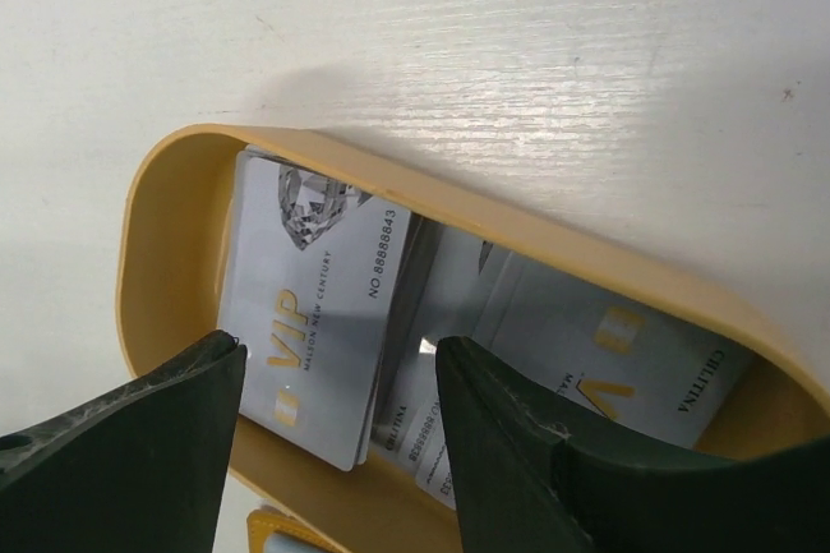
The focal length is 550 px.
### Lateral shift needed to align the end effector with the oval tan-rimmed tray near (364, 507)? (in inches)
right 0.3

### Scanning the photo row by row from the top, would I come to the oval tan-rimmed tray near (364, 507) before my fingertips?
no

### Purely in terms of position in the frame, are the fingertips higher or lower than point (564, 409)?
higher

